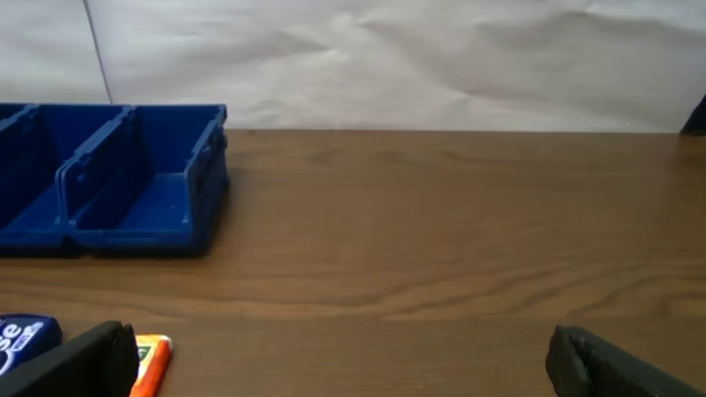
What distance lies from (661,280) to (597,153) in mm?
249

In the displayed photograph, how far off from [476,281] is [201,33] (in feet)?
1.374

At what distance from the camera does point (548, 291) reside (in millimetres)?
352

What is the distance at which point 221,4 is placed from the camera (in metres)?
0.510

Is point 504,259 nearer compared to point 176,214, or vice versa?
point 504,259

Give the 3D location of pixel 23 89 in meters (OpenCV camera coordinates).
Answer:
(-0.418, -0.139, 0.554)

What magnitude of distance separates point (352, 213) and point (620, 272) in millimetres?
237

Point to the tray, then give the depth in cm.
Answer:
[146,175], 46.6 cm

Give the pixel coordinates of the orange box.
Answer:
[147,371]

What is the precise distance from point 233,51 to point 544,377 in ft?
1.542

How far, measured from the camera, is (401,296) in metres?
0.342

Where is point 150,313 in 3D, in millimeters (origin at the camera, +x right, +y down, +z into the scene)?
(-147, 83, 321)

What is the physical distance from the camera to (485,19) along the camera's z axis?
0.535 m

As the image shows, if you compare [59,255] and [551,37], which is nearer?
[59,255]

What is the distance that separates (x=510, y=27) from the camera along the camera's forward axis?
1.775 ft

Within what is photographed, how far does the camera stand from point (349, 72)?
22.09 inches

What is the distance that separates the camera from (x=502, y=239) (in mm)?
409

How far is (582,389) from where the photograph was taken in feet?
0.280

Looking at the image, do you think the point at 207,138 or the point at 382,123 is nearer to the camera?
the point at 207,138
